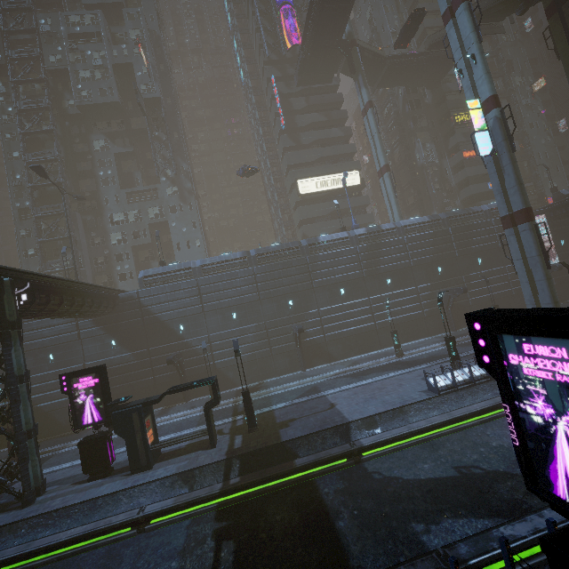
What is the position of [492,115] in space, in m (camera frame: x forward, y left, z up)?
(21.80, -15.97, 12.98)

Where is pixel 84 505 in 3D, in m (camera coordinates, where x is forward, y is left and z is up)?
(13.73, 9.64, -10.67)

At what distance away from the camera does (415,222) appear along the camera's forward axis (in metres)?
34.4

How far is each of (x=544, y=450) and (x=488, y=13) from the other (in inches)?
1883

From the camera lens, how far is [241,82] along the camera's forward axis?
5897 cm

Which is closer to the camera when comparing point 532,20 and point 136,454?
point 136,454

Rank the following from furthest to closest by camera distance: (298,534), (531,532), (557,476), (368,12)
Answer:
1. (368,12)
2. (298,534)
3. (531,532)
4. (557,476)

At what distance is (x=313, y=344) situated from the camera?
30688 mm

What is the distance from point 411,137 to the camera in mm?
48875

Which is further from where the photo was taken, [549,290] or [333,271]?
[333,271]

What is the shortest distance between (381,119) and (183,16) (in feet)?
201

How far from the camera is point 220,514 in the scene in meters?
12.3

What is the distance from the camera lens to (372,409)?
1673 centimetres

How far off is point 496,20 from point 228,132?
183 feet

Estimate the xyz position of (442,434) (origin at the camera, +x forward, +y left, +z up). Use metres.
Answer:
(14.30, -7.93, -7.53)

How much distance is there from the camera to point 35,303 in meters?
17.3

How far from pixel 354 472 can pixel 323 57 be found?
50.7 meters

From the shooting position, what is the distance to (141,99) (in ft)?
136

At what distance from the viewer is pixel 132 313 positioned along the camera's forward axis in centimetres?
2869

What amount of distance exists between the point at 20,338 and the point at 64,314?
5132 millimetres

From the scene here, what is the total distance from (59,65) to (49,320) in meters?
39.0

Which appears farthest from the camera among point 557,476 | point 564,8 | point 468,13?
point 564,8
